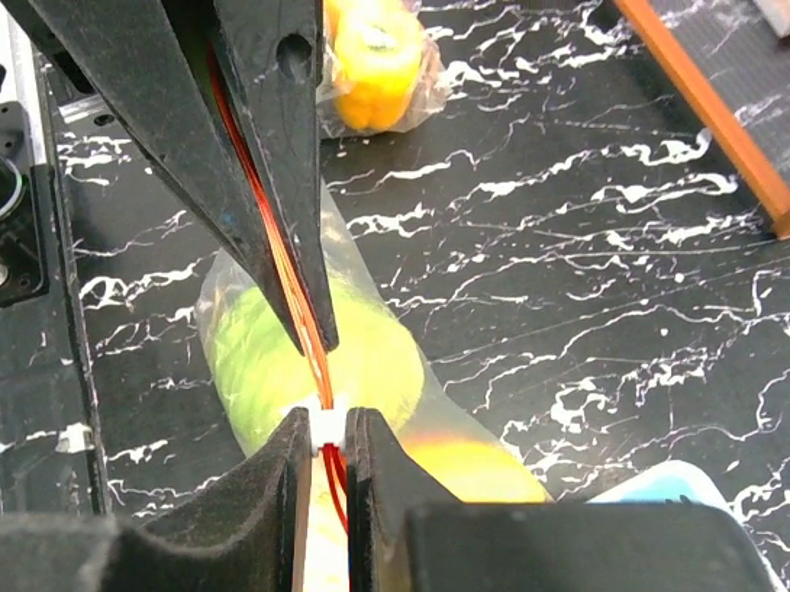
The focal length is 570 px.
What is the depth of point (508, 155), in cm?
47.5
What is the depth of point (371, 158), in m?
0.477
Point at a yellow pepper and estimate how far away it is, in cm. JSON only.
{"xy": [379, 44], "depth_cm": 41.1}
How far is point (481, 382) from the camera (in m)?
0.408
